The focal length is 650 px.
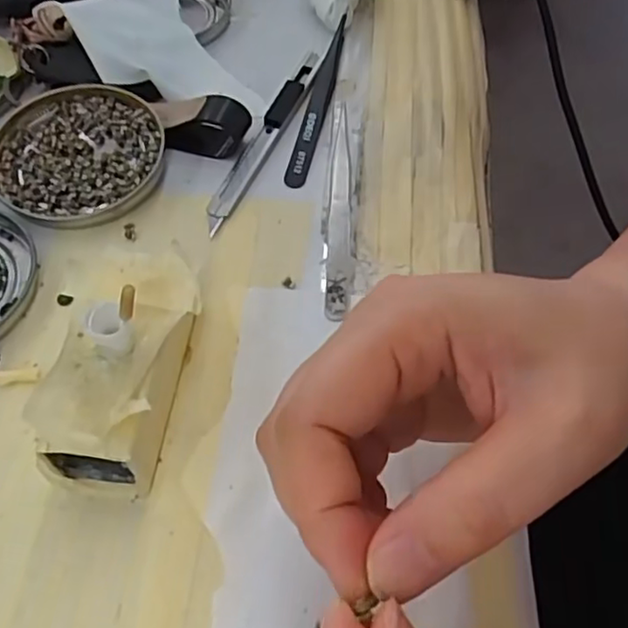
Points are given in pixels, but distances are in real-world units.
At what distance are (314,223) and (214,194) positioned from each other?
0.049m

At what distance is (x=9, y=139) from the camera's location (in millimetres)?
310

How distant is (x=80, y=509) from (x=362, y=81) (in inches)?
10.02

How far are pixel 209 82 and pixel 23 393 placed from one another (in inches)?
7.50

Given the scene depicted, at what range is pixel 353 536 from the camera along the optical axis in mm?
147

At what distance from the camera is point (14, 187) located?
0.986 feet

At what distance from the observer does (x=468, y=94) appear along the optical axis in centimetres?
34.8

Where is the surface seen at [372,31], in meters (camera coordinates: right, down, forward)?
(0.035, -0.170, 0.379)

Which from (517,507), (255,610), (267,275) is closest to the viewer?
(517,507)

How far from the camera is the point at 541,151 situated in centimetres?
132.0

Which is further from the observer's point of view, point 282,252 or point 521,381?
point 282,252

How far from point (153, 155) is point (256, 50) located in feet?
0.363

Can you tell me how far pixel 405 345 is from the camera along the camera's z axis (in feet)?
0.520

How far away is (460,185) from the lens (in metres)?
0.311

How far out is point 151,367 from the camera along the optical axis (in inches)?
8.64

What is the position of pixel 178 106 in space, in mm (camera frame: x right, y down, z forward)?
(-67, -104, 321)

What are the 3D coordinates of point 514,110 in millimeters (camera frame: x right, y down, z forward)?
(413, -422, 1303)

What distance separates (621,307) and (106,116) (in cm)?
24.9

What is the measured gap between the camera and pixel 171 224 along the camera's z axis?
0.294 m

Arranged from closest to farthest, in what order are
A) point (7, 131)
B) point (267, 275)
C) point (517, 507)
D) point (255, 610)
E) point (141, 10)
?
1. point (517, 507)
2. point (255, 610)
3. point (267, 275)
4. point (7, 131)
5. point (141, 10)

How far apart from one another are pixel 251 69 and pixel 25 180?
5.33 inches

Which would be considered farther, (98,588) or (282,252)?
(282,252)

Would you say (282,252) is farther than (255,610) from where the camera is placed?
Yes
